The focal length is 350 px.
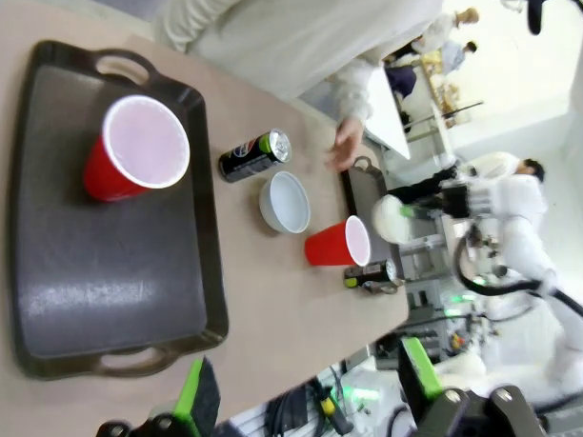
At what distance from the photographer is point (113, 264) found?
14.13 inches

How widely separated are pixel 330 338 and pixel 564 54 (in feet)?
14.04

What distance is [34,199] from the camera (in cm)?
29.2

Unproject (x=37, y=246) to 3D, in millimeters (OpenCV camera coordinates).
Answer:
(-261, 27, 287)

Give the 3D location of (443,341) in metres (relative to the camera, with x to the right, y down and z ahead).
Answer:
(1.226, 0.985, 2.479)

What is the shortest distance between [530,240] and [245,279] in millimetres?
545

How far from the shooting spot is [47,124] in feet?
1.03

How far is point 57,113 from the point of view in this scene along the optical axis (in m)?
0.33

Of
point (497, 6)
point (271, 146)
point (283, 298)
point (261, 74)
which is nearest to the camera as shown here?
point (271, 146)

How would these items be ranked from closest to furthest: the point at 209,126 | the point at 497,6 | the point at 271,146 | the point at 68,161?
the point at 68,161
the point at 271,146
the point at 209,126
the point at 497,6

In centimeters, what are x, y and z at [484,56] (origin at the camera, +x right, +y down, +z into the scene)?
(235.4, -198.5, 343.6)

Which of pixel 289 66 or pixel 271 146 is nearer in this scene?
pixel 271 146

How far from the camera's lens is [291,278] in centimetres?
63.1

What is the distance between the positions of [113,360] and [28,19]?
1.443 ft

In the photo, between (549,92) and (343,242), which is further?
(549,92)

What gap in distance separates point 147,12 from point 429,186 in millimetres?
2048

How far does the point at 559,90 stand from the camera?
2919mm

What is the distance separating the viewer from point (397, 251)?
1122mm

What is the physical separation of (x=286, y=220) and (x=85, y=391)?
0.43 meters

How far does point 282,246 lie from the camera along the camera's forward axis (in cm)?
63.3

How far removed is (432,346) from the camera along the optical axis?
2580 mm

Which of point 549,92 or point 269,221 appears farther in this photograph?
point 549,92

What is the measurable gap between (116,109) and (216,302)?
28.3 centimetres
